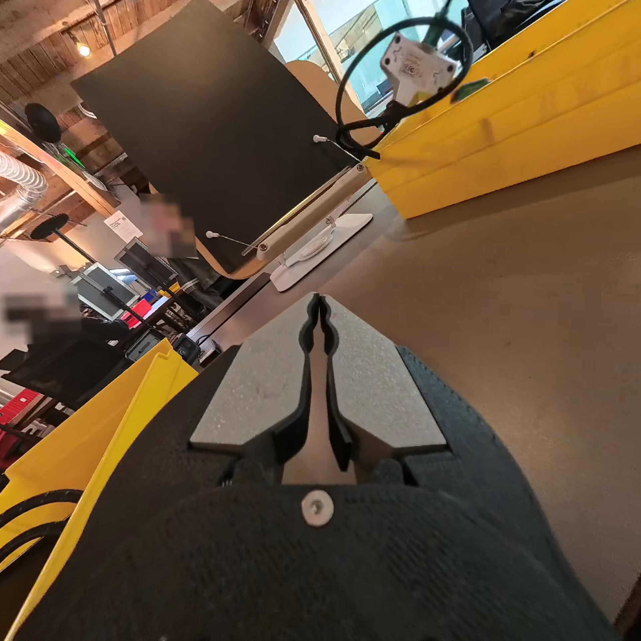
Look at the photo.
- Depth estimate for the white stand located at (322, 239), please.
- ~0.545 metres
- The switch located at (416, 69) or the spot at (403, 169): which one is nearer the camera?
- the switch located at (416, 69)
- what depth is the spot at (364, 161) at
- ~0.351 metres
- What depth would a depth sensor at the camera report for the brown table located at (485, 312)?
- ~0.196 metres
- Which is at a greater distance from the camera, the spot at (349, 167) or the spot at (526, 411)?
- the spot at (349, 167)
